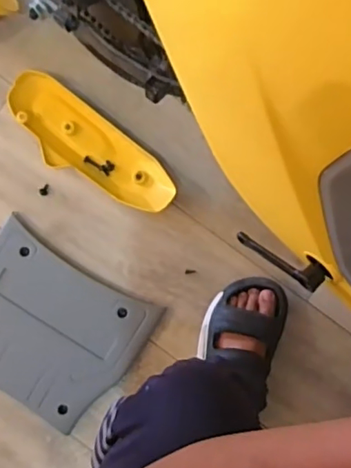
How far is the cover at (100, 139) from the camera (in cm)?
86.5
